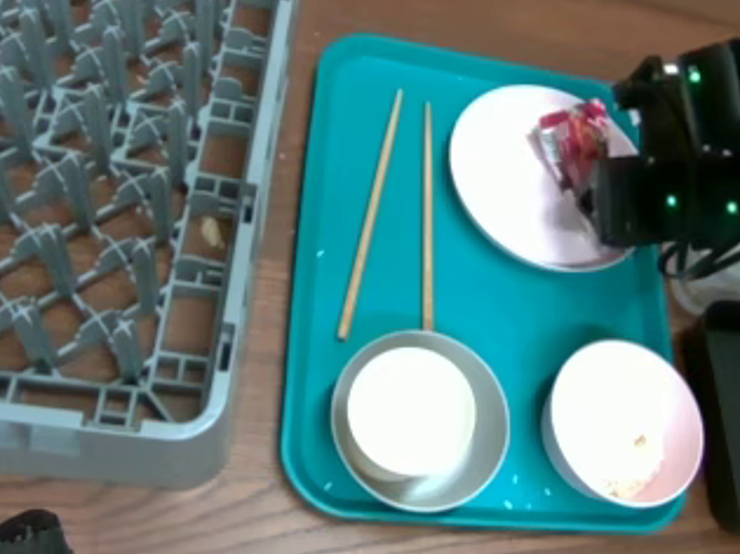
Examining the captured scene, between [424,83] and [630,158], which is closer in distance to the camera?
[630,158]

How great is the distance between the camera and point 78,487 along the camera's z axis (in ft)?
1.597

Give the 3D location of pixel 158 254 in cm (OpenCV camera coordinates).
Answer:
(-14.9, -1.6, 56.0)

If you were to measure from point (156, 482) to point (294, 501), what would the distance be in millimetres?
88

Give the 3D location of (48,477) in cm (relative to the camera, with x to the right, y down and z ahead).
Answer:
(-19.6, 12.4, 48.6)

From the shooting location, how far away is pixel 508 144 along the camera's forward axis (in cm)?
66.2

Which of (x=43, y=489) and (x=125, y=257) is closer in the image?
(x=43, y=489)

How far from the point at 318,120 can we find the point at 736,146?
327mm

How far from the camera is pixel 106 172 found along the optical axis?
0.572 m

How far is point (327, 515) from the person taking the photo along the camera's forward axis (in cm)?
50.8

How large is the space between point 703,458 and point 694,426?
0.052 m

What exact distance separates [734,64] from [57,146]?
0.458 m

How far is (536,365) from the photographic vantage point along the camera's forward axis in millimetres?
585

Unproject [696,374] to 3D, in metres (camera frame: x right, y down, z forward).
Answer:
(0.265, 0.079, 0.596)

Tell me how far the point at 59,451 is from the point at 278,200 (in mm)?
248

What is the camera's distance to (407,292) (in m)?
0.588

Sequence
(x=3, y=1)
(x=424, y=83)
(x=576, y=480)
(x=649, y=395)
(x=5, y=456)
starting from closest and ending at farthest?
(x=5, y=456) < (x=576, y=480) < (x=649, y=395) < (x=3, y=1) < (x=424, y=83)

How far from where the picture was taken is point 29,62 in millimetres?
566

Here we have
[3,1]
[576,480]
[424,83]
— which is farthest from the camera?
[424,83]

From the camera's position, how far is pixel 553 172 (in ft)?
2.174

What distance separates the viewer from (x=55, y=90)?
584mm

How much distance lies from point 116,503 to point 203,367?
9.9cm
